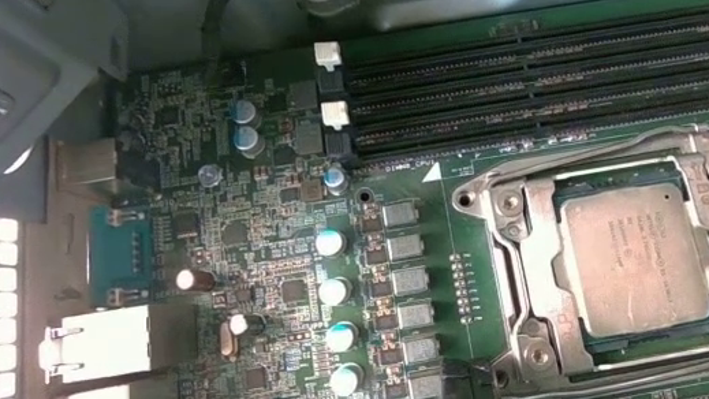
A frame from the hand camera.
Would the small square metal-faced cpu at [634, 265] go between two walls 0.65 inches apart? True or false? False
Depth to the motherboard, please. Reply in plain English. The camera is 6.6 inches from the motherboard.
